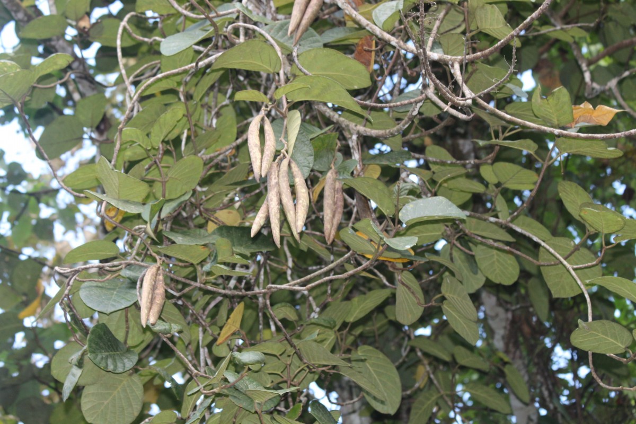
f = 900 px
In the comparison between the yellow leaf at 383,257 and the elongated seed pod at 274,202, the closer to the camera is the elongated seed pod.
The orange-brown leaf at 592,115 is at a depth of 117.2 centimetres.
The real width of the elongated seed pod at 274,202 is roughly 1.4 centimetres.
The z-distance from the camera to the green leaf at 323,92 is 105.3 centimetres.
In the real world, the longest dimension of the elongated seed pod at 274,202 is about 9.0 centimetres.
